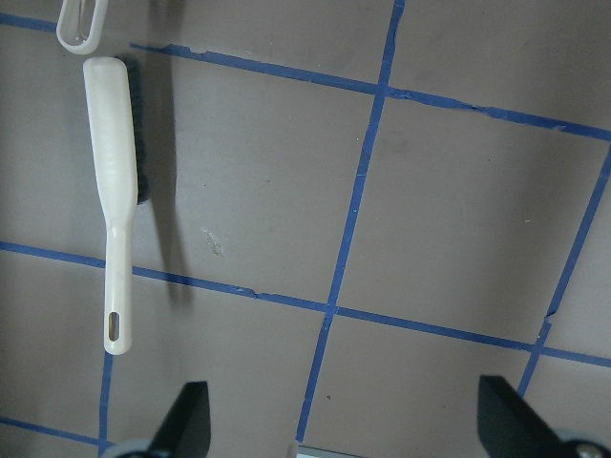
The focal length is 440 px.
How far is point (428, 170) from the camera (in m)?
0.450
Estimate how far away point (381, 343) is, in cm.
50.6
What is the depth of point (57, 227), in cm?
48.8
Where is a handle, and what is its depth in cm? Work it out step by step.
Location: (117, 286)
Edges: (117, 226), (117, 354)
Apparent size = 354 − 226 = 128 px
True size ≈ 13.1 cm
Distance = focal length × true size ÷ apparent size = 440 × 13.1 ÷ 128 = 45.0 cm
